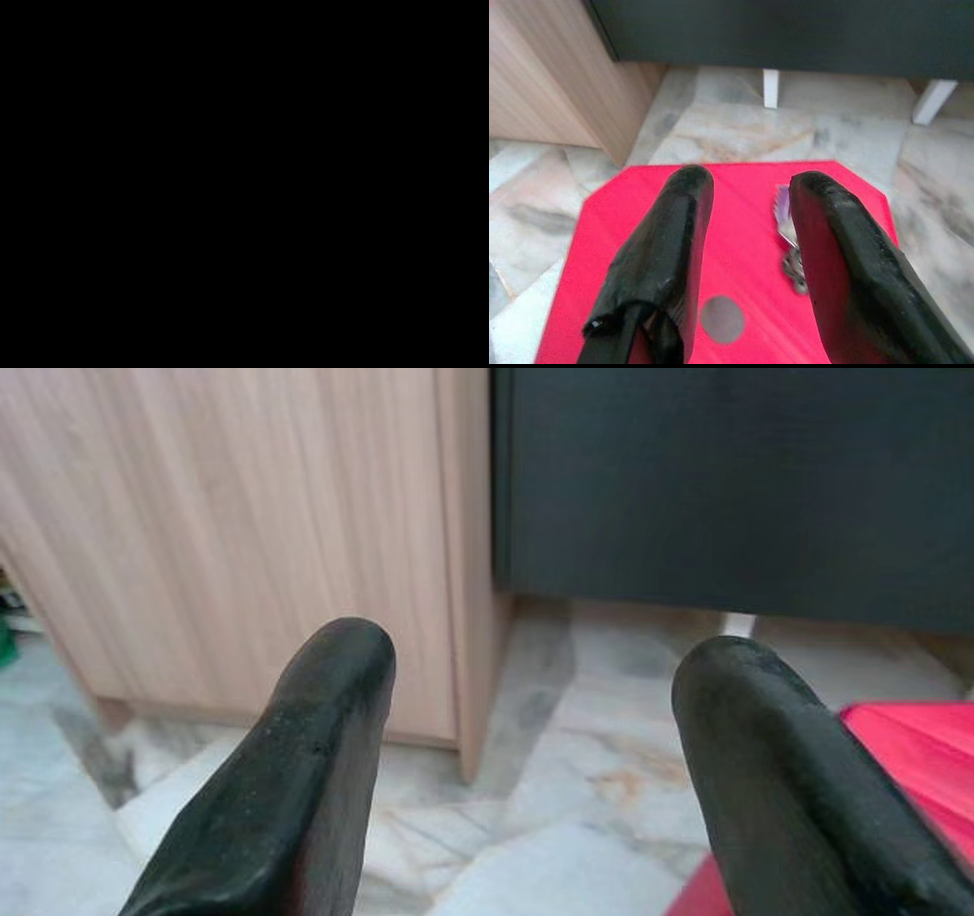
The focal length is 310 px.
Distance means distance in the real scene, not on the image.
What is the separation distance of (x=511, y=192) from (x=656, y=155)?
0.411 m

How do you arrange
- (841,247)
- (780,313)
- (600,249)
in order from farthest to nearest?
(600,249)
(780,313)
(841,247)

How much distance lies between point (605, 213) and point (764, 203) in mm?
140

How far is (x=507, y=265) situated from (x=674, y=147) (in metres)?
0.498

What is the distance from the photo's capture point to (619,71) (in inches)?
29.89

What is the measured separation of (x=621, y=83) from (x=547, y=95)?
0.649 feet

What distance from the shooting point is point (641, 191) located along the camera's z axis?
27.8 centimetres

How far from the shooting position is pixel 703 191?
0.083 meters

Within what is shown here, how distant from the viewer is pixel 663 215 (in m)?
0.065

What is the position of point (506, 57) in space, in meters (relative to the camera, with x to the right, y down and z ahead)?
(-0.393, -0.214, 0.539)

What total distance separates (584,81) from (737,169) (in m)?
0.523

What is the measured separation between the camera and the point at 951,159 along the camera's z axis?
2.542 feet

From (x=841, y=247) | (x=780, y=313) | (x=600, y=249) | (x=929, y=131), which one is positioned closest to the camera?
(x=841, y=247)

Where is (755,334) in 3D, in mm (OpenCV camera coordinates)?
(18, 105, 206)

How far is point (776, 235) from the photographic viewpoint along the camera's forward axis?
0.790 feet

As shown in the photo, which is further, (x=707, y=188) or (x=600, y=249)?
(x=600, y=249)

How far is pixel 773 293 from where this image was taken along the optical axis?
219 mm

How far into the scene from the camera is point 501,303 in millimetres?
685

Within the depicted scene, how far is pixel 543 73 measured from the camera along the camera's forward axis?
0.557m

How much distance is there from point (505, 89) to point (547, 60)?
152 millimetres

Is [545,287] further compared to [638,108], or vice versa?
[638,108]

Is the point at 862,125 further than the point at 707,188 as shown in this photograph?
Yes

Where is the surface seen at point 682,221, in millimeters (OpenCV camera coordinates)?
(-10, 9, 65)
